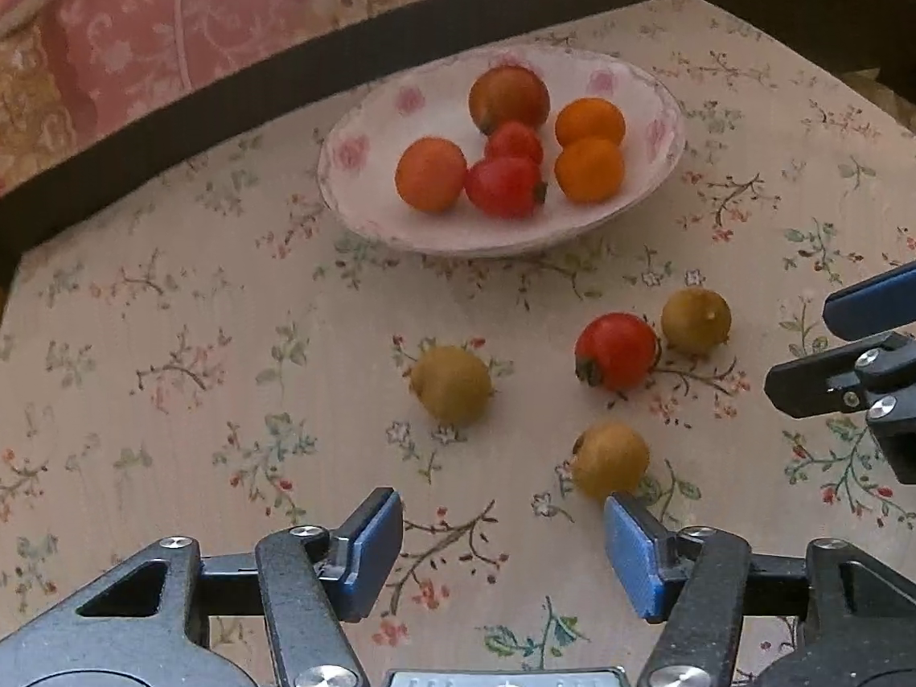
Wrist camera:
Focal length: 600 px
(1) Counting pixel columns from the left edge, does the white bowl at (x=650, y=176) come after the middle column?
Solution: Yes.
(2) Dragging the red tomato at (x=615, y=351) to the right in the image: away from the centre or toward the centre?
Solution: Away from the centre.
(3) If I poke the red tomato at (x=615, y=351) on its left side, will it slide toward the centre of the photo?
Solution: No.
